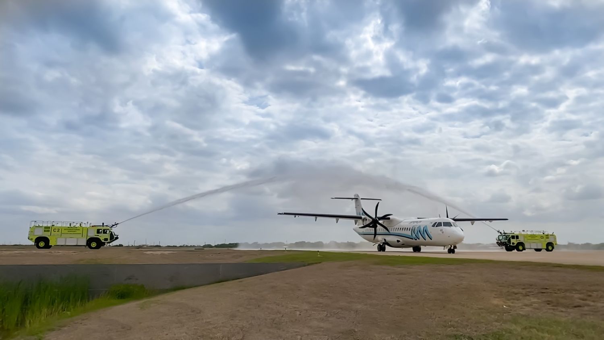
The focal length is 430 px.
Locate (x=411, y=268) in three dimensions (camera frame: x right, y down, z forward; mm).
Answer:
(4235, 3829, 16516)

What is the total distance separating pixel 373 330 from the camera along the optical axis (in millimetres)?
10648

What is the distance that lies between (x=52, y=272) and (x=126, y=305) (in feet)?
15.8

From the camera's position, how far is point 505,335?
9562mm

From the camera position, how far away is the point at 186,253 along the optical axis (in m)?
38.8

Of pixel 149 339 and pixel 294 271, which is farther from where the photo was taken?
pixel 294 271

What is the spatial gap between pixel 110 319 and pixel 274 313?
5325mm

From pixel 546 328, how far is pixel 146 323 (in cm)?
1062

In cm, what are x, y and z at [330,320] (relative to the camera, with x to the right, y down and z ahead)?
(78, 413, 1174)

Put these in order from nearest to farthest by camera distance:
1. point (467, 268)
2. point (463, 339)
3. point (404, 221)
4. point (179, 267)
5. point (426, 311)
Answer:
point (463, 339) < point (426, 311) < point (467, 268) < point (179, 267) < point (404, 221)

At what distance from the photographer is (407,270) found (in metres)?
16.3

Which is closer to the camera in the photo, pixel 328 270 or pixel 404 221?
pixel 328 270

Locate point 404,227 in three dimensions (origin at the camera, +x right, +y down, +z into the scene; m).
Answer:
(10.45, 5.85, 43.47)

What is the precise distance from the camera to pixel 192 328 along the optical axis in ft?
38.9

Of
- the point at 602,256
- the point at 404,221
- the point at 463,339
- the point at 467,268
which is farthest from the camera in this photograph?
the point at 404,221

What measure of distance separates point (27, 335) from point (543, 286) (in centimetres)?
1537

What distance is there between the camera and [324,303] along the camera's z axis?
43.0ft

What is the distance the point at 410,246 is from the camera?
43594 millimetres

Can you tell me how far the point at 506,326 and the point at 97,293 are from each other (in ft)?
52.6

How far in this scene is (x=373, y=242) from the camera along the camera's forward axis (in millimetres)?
49875

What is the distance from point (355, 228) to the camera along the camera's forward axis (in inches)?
2108

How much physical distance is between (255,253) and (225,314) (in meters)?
24.9

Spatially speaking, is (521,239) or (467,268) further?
(521,239)
